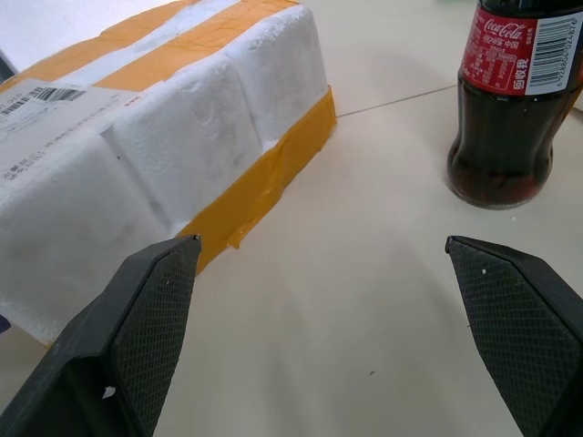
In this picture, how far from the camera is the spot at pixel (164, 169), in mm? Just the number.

189

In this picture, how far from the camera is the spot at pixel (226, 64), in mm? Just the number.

200

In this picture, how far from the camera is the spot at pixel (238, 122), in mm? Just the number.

215

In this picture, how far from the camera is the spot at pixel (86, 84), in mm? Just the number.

211

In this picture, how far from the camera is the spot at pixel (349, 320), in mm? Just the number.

181

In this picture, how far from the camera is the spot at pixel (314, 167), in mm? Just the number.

276

